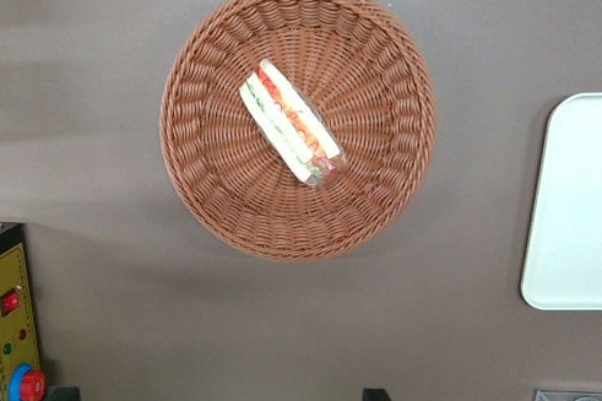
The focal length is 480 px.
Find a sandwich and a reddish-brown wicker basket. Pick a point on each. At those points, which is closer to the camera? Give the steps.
Sandwich: pixel (291, 123), depth ~ 46.8 cm
Reddish-brown wicker basket: pixel (198, 177), depth ~ 55.5 cm
Compare the depths: 46.8 < 55.5
Answer: sandwich
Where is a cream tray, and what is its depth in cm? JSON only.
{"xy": [595, 200], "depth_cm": 56.8}
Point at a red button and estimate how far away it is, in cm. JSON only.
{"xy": [10, 301], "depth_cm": 58.1}
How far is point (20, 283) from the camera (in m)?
0.60
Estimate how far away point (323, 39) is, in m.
0.52
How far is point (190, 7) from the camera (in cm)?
52.8
